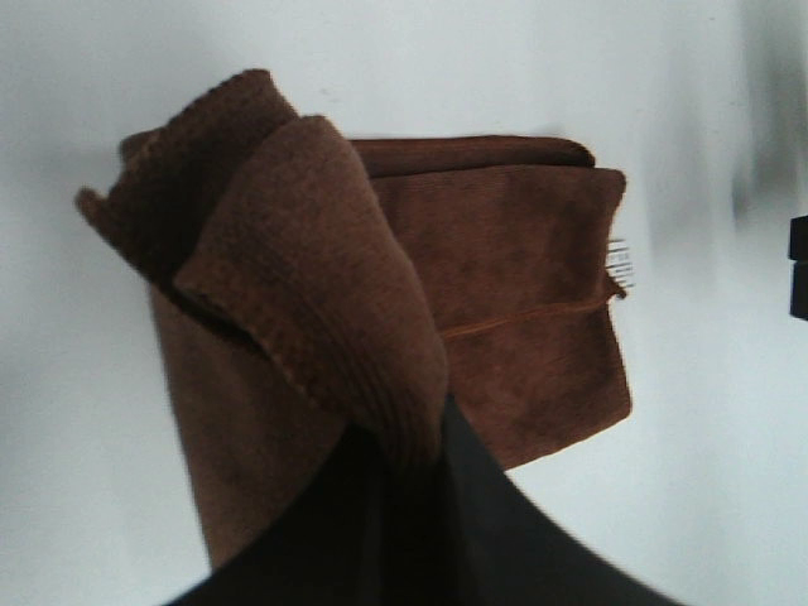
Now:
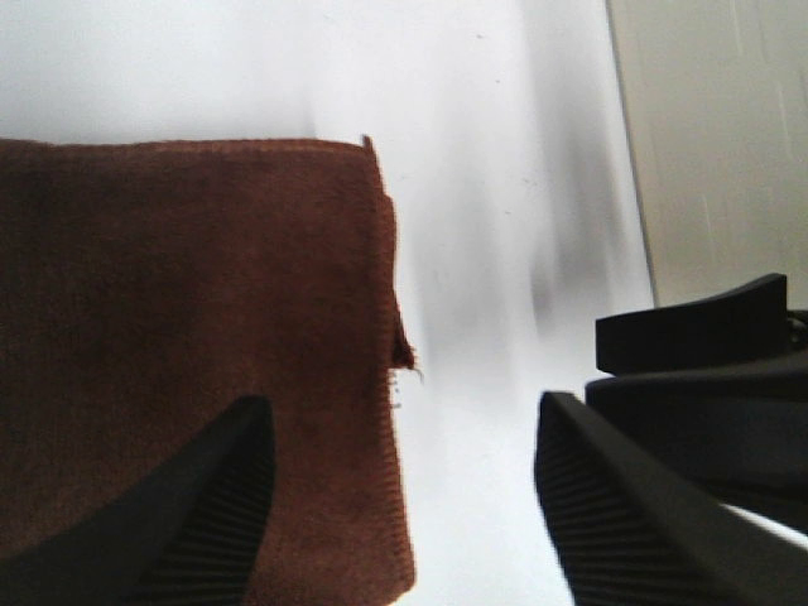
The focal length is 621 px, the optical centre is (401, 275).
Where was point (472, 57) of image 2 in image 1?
[692, 0]
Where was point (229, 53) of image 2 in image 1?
[527, 34]
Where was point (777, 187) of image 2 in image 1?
out of view
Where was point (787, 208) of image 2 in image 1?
out of view
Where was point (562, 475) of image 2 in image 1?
on the gripper
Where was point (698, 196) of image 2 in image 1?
out of view
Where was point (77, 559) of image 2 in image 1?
on the gripper
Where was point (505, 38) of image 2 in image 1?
out of view
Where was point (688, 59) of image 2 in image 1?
out of view
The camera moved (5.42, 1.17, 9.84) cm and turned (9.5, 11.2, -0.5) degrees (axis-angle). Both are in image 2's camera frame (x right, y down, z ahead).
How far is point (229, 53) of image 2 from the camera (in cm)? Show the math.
In image 1: (527, 34)
Lens distortion: small
With the camera's turn undone = (527, 34) rotated by (-9.5, -11.2, 0.5) degrees = (402, 150)
Parallax in x = 402 - 229 = 173 px
Pixels from centre = 402 - 401 = 1 px
Depth = (focal length * move right - pixels from centre * move ahead) / parallax = (621 * 5.42 - 1 * 9.84) / 173 = (3365.82 - 9.84) / 173 = 3355.98 / 173 = 19.4 cm
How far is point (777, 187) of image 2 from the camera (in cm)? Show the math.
In image 1: out of view, so can't triangulate
Depth ≈ 33.7 cm
